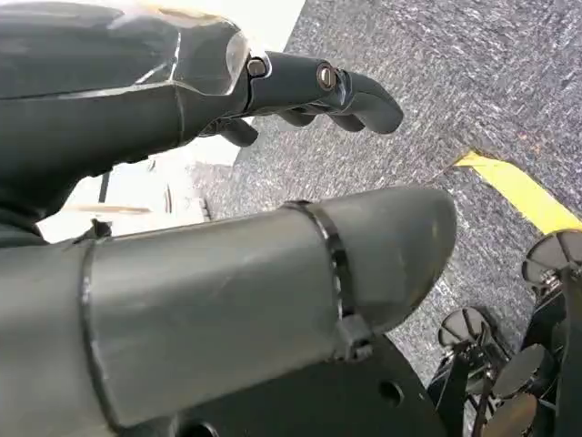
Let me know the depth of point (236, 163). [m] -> 1.136
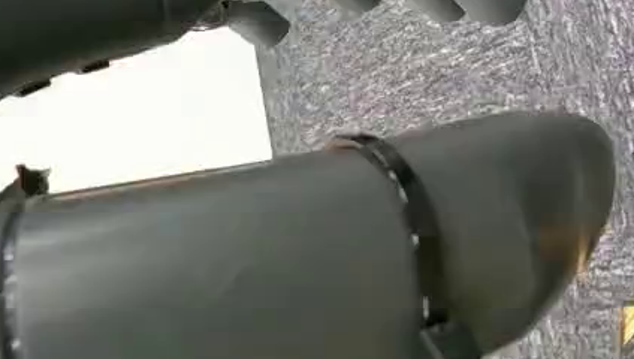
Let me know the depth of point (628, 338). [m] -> 0.564
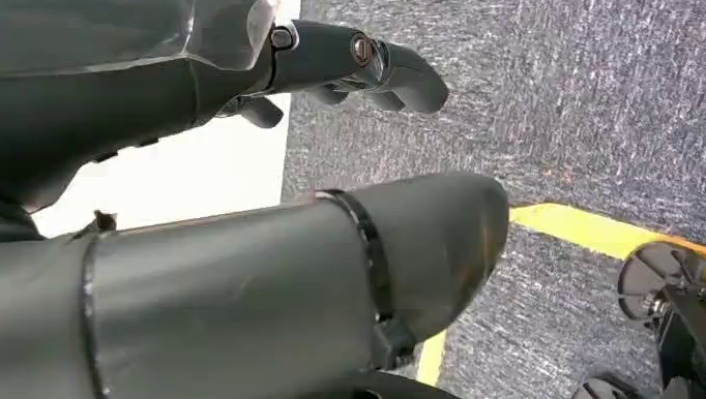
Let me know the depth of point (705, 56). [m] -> 0.430
